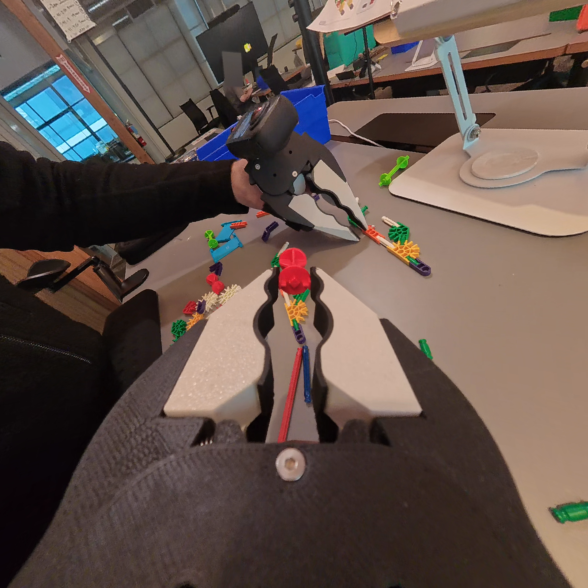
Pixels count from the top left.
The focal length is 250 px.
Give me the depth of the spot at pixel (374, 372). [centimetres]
I'd estimate 7.3 centimetres.

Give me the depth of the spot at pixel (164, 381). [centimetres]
I'd estimate 7.0 centimetres.

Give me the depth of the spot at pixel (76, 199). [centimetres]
I'd estimate 31.8 centimetres.

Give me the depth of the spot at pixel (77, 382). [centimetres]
I'd estimate 27.7 centimetres.

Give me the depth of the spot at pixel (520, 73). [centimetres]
I'd estimate 127.3 centimetres.

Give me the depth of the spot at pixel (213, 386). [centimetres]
I'd estimate 6.9 centimetres.

